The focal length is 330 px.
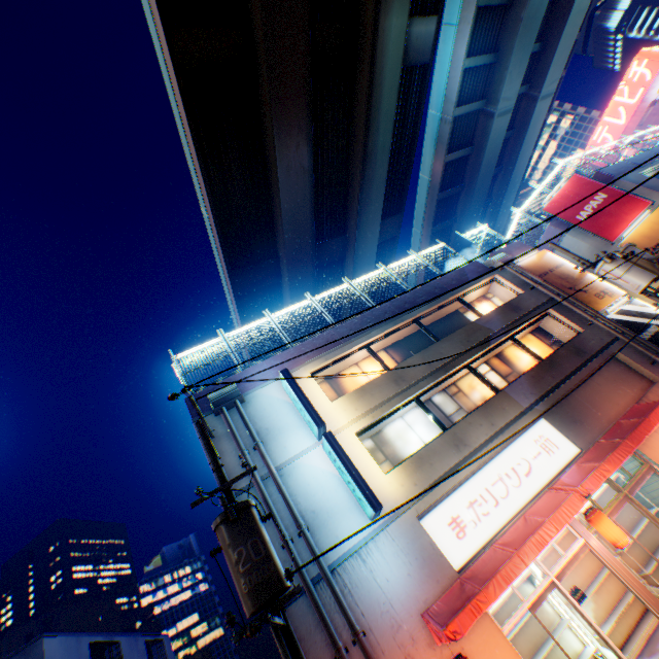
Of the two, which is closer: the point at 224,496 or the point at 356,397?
the point at 224,496

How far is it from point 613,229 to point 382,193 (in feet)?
50.0

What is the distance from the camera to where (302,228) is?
2442 centimetres

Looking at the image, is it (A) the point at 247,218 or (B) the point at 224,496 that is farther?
(A) the point at 247,218

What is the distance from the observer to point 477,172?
30312mm

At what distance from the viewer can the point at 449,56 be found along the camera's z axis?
946 inches

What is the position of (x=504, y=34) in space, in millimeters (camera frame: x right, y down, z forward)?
(12489, -21110, 23578)

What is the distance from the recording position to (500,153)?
107ft

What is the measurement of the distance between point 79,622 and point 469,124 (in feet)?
293

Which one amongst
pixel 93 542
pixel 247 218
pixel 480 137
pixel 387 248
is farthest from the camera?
pixel 93 542

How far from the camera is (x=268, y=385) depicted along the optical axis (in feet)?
40.2

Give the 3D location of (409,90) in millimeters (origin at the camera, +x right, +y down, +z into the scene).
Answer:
(5839, -17517, 24109)

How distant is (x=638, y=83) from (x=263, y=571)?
3051 inches

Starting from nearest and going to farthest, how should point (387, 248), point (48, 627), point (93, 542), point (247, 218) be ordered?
1. point (247, 218)
2. point (387, 248)
3. point (48, 627)
4. point (93, 542)

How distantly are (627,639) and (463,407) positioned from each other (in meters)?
7.28

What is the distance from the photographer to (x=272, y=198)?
2298 cm

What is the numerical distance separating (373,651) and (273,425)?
6.20 meters

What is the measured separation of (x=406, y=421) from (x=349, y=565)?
5293 mm

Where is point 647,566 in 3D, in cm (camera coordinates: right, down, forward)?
(959, 716, 995)

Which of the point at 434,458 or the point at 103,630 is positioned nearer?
the point at 434,458

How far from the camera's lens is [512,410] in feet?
38.4

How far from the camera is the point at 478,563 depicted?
8.43m

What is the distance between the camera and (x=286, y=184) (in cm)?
2153
